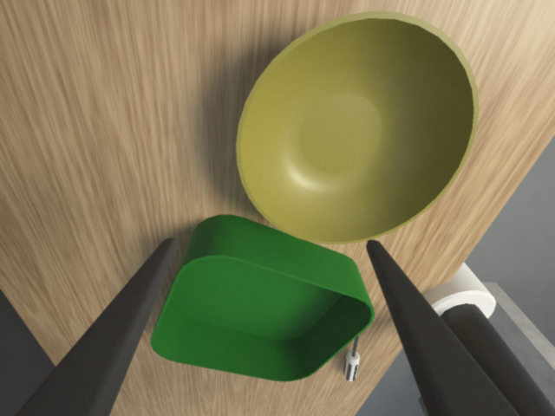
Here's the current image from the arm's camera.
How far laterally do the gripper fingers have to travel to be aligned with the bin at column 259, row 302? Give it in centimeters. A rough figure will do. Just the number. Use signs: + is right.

-2

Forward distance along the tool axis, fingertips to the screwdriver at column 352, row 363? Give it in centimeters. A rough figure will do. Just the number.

9

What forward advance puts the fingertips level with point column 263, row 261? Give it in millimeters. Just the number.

69

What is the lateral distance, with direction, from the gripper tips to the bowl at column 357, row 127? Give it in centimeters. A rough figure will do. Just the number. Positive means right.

+7

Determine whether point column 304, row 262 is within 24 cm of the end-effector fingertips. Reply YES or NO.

YES.

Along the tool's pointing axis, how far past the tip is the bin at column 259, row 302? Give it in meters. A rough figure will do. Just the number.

0.11

